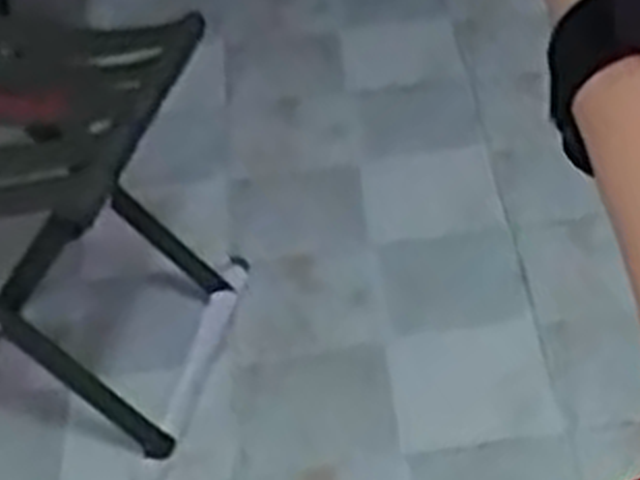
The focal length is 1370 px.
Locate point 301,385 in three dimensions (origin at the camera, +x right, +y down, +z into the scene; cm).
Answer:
(-1.5, 13.1, 125.2)

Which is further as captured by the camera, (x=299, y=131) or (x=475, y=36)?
(x=475, y=36)

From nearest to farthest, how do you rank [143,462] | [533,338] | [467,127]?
[143,462] → [533,338] → [467,127]

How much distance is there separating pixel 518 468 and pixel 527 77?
565 mm

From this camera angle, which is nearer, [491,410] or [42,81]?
[42,81]

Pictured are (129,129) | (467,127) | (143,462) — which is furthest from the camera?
(467,127)

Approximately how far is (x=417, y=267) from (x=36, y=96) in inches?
18.29

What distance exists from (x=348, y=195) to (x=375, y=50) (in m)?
0.21

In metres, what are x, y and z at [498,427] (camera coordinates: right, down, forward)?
(0.162, 0.171, 1.240)

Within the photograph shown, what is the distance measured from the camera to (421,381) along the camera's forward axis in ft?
4.17

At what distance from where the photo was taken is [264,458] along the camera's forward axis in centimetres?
119.2

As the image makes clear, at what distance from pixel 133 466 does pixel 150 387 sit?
7.3 centimetres

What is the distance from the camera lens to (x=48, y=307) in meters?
1.26

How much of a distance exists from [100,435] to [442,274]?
0.37 metres

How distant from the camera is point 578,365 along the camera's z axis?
1.24m

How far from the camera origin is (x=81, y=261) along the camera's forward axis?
1270 mm

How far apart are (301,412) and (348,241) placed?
20.5 centimetres

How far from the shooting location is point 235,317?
1290 millimetres

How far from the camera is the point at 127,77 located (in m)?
1.08

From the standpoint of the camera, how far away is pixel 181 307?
1.32 metres

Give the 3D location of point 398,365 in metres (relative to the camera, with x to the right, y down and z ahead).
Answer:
(0.074, 0.117, 1.282)

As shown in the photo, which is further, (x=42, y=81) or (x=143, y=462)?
(x=143, y=462)

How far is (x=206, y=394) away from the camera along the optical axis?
122.7 cm
